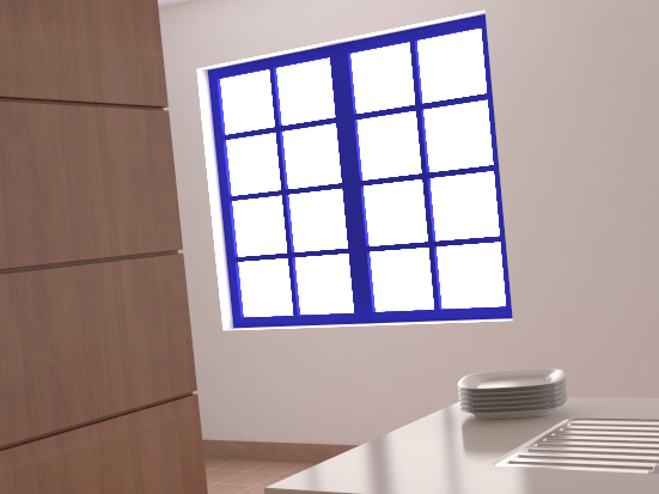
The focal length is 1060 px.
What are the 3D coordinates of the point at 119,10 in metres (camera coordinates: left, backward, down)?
(0.56, -2.84, -0.63)

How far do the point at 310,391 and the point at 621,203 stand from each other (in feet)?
6.29

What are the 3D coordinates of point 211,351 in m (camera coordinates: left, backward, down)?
(0.65, -5.88, 0.58)

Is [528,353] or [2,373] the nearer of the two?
[2,373]

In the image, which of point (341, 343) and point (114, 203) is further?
point (341, 343)

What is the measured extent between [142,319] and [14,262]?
44cm

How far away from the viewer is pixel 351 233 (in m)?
5.44

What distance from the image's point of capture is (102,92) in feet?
9.08

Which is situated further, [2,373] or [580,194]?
[580,194]

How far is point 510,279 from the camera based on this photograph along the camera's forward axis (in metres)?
4.88

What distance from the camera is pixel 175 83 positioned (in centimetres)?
588

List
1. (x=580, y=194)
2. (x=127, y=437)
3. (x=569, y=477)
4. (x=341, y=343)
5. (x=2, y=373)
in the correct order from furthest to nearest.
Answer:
(x=341, y=343), (x=580, y=194), (x=127, y=437), (x=2, y=373), (x=569, y=477)

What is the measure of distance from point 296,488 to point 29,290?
3.38 feet

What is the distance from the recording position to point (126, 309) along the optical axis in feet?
9.14

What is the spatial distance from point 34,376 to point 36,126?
60cm

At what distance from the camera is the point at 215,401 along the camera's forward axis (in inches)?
232

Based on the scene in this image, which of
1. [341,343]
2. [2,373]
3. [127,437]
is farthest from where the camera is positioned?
[341,343]

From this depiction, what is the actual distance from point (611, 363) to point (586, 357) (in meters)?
0.12

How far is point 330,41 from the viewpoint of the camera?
5.31 meters

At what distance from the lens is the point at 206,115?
5.83 m

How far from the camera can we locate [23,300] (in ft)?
8.21

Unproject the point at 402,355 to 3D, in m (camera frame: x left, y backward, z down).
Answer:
(-0.36, -5.21, 0.54)

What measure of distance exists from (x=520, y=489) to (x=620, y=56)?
327cm
